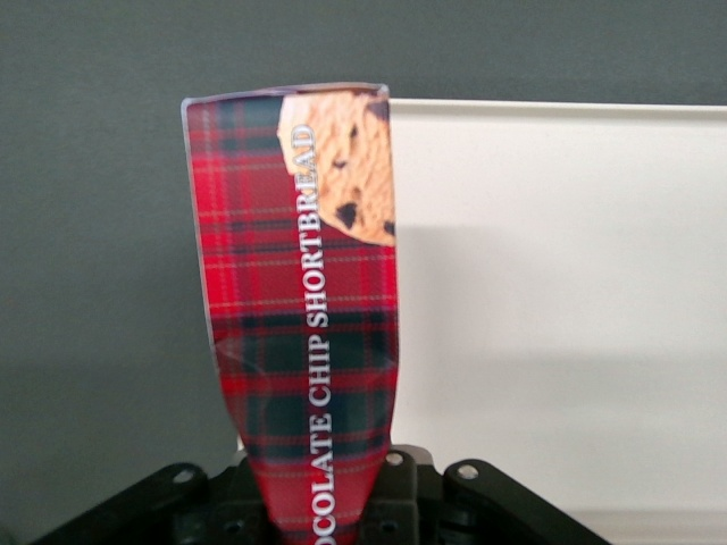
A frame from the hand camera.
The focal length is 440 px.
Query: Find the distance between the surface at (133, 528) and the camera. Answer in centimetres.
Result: 9.2cm or so.
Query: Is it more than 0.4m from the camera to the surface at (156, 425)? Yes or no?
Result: No
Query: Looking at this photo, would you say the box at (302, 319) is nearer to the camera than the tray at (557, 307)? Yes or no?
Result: Yes
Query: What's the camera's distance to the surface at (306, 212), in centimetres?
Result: Around 7.7cm.
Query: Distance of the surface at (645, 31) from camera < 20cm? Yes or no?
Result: No
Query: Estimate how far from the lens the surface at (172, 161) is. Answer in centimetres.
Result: Around 26.6cm.
